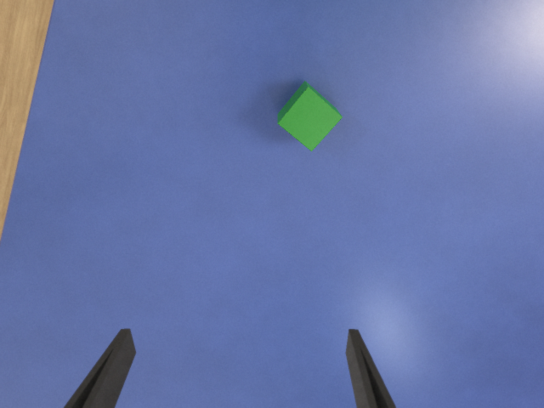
Along the camera's viewing axis, pixel 223,349 is 319 mm out.
The cube at 308,116 lies at roughly 199 mm from the camera.
Looking through the camera, pixel 274,297 is about 291 mm away.
The camera is separated from pixel 198,180 by 246 mm.
Going straight from pixel 198,180 to the cube at 308,116 covers 92 mm.
